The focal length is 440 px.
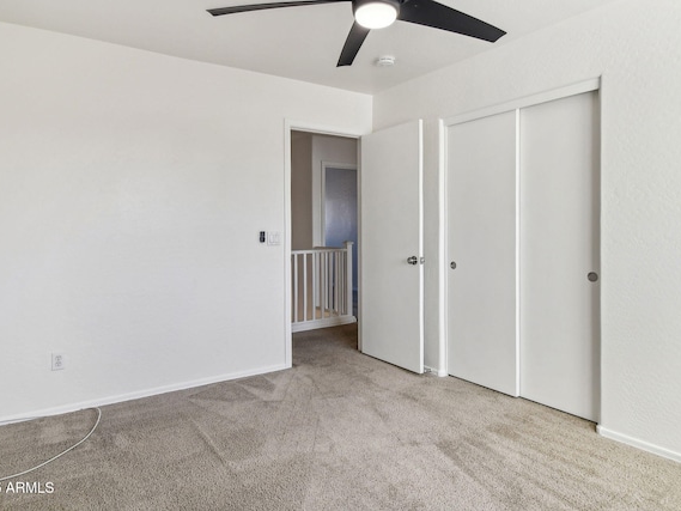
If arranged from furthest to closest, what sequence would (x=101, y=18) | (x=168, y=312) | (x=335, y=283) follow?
(x=335, y=283) > (x=168, y=312) > (x=101, y=18)

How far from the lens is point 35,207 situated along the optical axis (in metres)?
2.76

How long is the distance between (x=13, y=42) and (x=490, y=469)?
11.8 ft

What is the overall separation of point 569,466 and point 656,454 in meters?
0.52

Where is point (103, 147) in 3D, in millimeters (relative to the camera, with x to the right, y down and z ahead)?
(-1578, -719, 2961)

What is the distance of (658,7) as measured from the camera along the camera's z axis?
2169mm

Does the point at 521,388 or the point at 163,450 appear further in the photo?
the point at 521,388

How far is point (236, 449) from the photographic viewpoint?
2340 mm

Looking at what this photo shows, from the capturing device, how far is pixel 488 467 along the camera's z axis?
2.11 meters

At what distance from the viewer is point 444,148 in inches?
134

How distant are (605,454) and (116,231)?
3.20 m

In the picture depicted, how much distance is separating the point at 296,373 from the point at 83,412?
4.86 feet

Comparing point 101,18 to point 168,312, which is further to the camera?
point 168,312

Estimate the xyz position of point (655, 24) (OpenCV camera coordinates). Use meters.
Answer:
(1.60, -1.17, 2.19)

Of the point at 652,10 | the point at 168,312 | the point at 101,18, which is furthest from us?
the point at 168,312

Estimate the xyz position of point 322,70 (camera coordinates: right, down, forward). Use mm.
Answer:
(-137, -1445, 3416)

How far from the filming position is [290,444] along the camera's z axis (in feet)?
7.80

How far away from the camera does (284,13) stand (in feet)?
8.17

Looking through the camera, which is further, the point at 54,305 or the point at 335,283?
the point at 335,283

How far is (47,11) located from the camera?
251 cm

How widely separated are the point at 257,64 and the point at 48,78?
1.36 m

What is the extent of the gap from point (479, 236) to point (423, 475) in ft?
5.74

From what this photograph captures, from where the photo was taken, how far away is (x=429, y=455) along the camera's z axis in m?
2.23
